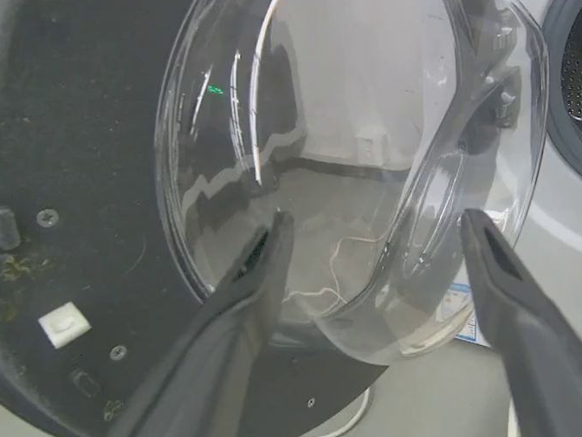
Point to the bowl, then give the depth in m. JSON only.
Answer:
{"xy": [351, 130], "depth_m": 0.237}

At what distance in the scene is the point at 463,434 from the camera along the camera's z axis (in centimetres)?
58.4

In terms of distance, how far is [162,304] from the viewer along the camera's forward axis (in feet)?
0.79

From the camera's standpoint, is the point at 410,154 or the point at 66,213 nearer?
the point at 66,213

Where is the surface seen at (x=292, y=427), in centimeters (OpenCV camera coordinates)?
(0.2, 16.1, 33.7)

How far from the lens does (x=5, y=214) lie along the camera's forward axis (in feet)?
0.62

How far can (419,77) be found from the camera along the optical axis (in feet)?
0.80

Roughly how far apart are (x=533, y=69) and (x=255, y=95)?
199 mm

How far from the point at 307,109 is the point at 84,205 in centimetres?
11.2

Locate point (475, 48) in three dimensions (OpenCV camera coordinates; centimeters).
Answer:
(11.7, -11.0, 25.1)

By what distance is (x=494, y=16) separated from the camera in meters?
0.25

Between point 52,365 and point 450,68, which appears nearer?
point 52,365

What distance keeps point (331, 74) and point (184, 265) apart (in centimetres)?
12.9

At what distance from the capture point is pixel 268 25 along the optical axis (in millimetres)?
210

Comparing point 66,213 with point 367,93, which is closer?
point 66,213

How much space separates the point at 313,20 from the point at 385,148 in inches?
3.20

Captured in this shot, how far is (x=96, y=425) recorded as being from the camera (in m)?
0.24

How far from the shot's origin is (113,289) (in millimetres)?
222
